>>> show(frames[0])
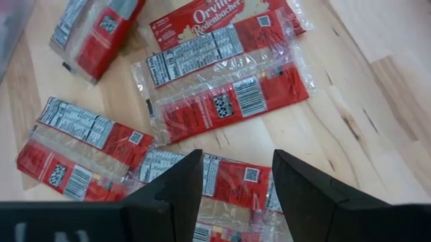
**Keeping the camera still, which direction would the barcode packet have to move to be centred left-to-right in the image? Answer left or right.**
right

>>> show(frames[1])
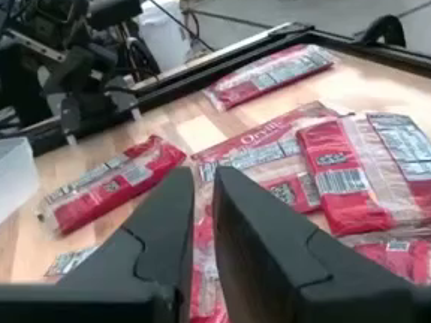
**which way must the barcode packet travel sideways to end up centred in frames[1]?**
left

